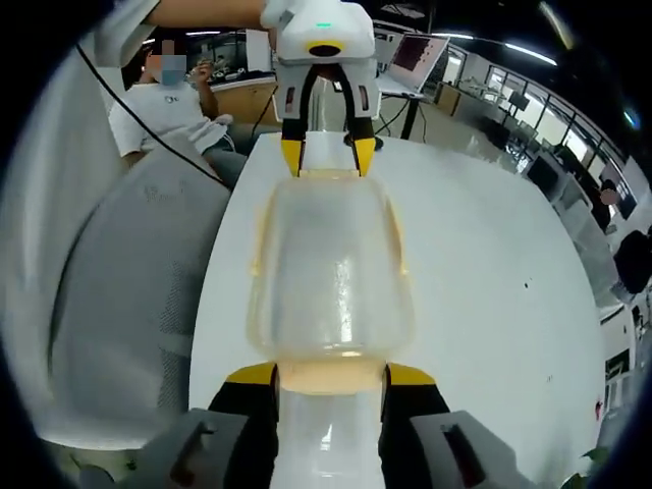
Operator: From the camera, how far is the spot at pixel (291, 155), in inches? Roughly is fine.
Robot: 8 inches.
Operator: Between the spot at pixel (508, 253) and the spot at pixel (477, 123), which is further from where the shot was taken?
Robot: The spot at pixel (477, 123).
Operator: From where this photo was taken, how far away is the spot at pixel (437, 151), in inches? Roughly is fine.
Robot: 21 inches.
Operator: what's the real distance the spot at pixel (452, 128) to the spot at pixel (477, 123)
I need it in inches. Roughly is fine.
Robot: 49 inches.
